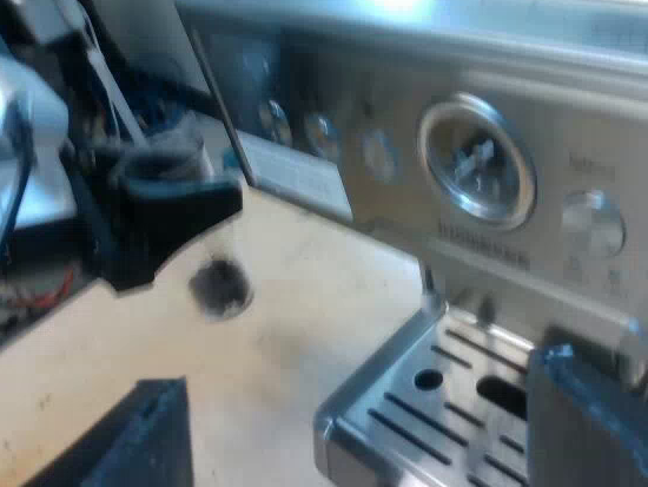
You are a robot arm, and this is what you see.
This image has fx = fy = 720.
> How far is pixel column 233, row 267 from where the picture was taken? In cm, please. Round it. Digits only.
47
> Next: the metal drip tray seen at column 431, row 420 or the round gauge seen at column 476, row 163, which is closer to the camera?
round gauge
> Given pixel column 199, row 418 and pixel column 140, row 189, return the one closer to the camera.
pixel column 140, row 189
